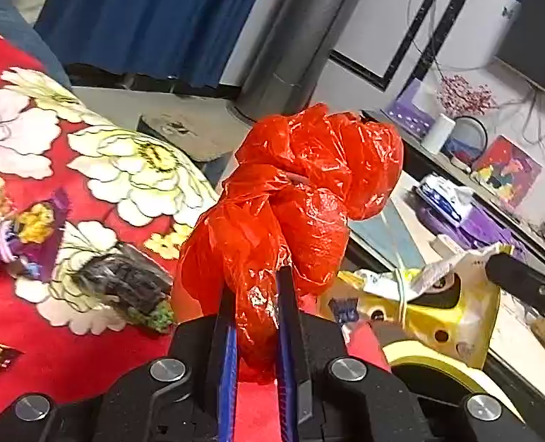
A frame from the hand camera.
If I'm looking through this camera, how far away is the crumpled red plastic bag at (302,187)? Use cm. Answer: 14.5 centimetres
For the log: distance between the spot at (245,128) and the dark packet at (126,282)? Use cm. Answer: 216.5 centimetres
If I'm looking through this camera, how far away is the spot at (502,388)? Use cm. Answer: 73.6 centimetres
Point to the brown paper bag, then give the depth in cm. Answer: not visible
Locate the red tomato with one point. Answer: red tomato not found
